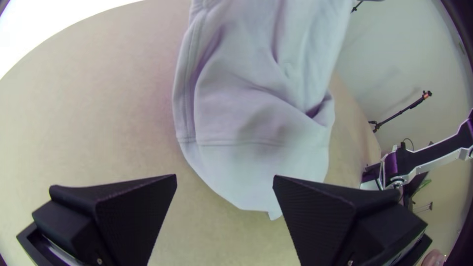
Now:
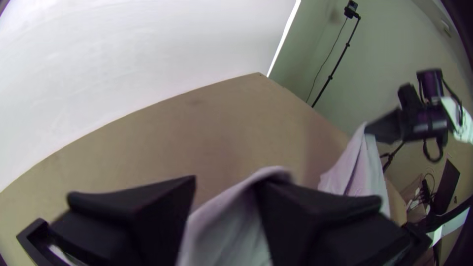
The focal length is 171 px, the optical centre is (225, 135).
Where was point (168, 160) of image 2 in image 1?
[172, 20]
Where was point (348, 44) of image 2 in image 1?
[355, 7]
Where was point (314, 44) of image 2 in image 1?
out of view
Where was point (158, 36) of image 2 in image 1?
out of view
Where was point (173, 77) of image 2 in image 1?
out of view
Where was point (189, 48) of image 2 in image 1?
out of view
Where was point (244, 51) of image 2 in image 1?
out of view
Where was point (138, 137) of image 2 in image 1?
[152, 9]
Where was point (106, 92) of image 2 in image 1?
out of view
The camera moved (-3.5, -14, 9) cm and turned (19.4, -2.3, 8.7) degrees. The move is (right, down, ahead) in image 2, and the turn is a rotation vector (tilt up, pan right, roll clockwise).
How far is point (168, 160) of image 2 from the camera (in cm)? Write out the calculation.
Same point in image 1: (172, 20)
Lens distortion: too large to triangulate
Depth by eye ≈ 23.4 cm
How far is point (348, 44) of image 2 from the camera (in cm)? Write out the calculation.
Same point in image 1: (355, 7)
Lens distortion: too large to triangulate
Depth by eye ≈ 86.2 cm
